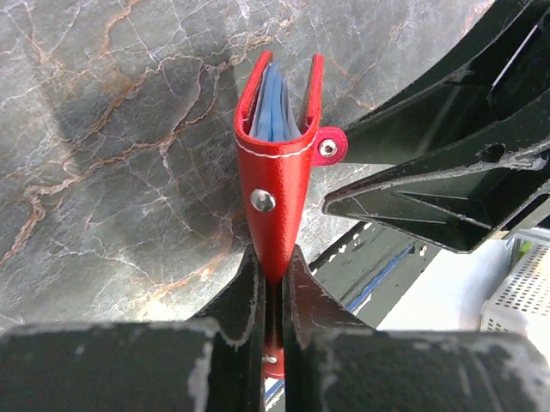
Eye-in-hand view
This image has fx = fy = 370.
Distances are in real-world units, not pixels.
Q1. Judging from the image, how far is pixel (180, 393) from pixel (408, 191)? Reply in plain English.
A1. Straight line: 16.4 cm.

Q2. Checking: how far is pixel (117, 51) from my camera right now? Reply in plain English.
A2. The camera is 12.7 cm from pixel (117, 51).

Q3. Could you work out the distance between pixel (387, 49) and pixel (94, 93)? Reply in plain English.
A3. It comes to 19.3 cm.

